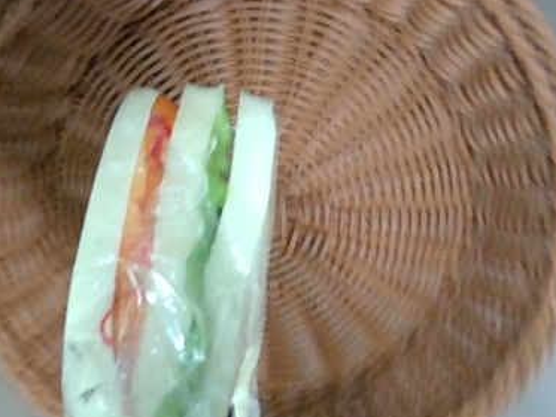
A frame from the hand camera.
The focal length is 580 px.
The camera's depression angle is 75 deg.
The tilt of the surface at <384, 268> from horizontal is 2 deg.
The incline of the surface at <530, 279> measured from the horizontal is 62 deg.
